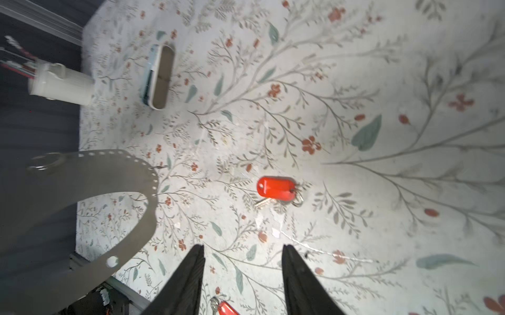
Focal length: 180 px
The gripper tips — how far from the stapler at x=158, y=76 in meters? Leave out the unit.
Answer: 0.313
